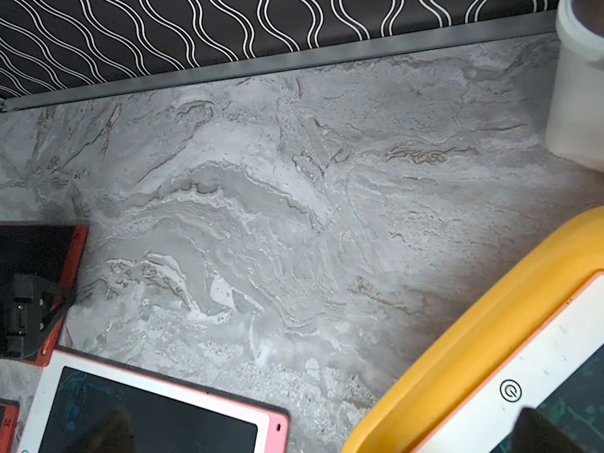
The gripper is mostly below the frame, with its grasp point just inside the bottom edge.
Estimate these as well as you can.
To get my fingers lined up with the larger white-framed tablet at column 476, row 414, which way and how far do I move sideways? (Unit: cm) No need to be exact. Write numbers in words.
right: ten centimetres
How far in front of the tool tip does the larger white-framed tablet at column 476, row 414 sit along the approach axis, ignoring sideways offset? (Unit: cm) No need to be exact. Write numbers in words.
eleven centimetres
